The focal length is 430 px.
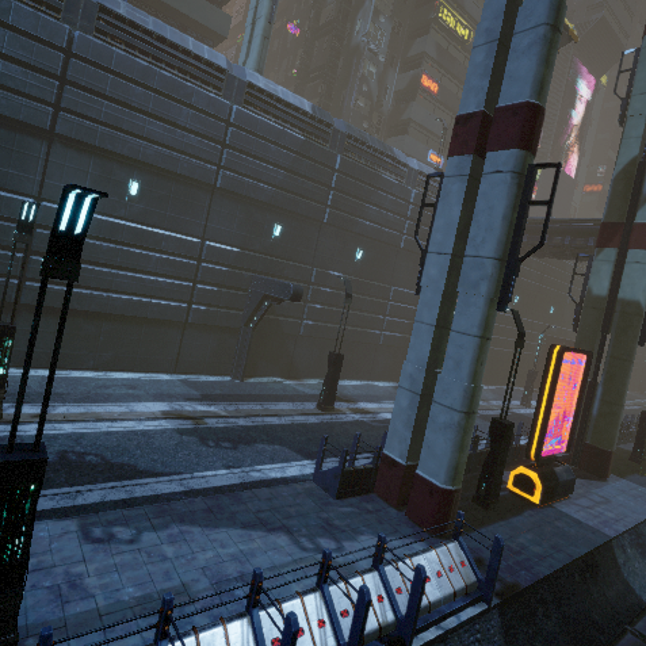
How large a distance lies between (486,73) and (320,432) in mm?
12202

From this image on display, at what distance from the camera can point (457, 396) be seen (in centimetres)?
1011

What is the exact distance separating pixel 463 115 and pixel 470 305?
16.1 ft

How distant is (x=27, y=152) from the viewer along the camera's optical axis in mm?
14513

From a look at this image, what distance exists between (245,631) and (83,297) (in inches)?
551

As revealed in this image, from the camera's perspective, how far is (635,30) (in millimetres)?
75002

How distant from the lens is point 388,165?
80.3ft

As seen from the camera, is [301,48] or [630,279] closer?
[630,279]

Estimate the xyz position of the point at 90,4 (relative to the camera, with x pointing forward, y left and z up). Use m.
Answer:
(14.73, 8.23, 11.27)

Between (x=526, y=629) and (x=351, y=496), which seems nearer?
(x=526, y=629)

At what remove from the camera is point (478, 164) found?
10570mm

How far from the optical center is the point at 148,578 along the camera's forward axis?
7.31m

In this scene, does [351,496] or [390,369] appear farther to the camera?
[390,369]

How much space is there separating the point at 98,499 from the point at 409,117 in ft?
123

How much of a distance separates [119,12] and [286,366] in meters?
16.5

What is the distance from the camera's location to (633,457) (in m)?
20.8

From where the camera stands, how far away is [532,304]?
37155mm

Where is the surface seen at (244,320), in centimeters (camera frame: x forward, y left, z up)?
(2018, 361, 18)

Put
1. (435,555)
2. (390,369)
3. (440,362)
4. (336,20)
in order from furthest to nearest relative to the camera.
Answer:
(336,20), (390,369), (440,362), (435,555)

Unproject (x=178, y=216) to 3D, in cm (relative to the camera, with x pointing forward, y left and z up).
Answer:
(1788, 601, 449)

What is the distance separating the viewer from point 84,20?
1474 centimetres

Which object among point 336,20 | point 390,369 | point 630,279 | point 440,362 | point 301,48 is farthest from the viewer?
point 301,48

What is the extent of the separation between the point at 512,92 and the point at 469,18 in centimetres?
3926
